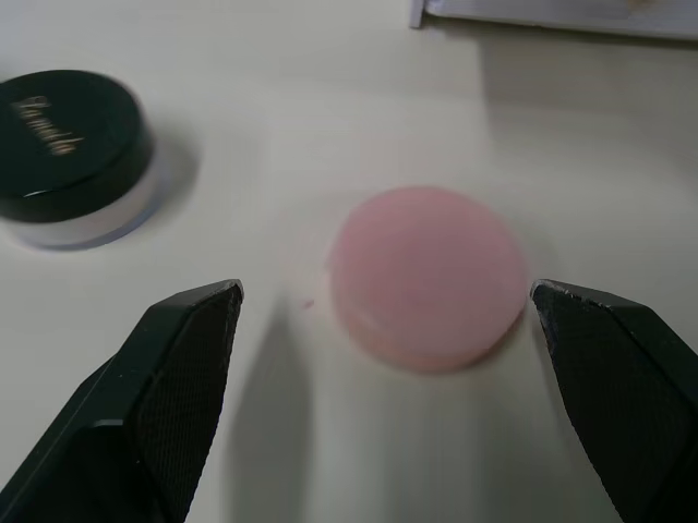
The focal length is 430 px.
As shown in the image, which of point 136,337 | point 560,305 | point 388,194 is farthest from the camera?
point 388,194

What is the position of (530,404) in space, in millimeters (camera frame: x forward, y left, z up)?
(100, -43, -34)

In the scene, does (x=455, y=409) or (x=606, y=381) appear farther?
(x=455, y=409)

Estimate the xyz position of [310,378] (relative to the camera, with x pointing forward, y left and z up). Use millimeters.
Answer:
(104, 9, -29)

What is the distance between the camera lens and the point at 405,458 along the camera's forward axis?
0.10 meters

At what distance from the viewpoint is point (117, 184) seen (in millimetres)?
114

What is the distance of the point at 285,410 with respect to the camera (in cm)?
10.0

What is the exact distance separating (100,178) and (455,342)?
0.10 metres

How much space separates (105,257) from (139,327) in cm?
6.3

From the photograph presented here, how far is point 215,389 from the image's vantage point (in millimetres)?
82

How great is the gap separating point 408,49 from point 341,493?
167 millimetres

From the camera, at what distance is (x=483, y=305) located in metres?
0.10

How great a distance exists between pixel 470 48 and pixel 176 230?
0.14 metres

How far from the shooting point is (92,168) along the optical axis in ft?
0.36

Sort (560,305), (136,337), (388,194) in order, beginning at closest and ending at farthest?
(136,337) < (560,305) < (388,194)

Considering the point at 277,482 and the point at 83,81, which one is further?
the point at 83,81

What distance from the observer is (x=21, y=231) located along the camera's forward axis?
0.11 m

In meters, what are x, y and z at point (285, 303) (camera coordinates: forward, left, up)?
(0.114, 0.017, -0.012)

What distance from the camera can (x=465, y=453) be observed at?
0.10 m

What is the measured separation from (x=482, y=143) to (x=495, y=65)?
0.05 metres

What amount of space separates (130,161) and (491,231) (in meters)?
0.10

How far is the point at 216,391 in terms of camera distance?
8.3 cm
